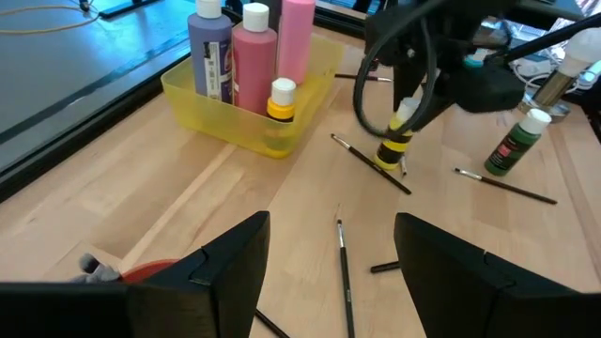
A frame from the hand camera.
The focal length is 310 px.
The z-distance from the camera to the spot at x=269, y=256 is thirty-one centimetres.
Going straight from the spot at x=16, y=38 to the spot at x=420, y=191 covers two hundred seventy-six centimetres.
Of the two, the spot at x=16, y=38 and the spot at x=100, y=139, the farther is the spot at x=16, y=38.
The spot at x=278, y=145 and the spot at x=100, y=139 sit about twenty-three centimetres from each other.
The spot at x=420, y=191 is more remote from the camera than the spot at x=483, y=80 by fifteen centimetres.
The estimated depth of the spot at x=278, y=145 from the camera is thirty-eight centimetres.
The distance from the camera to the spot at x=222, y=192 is thirty-five centimetres.
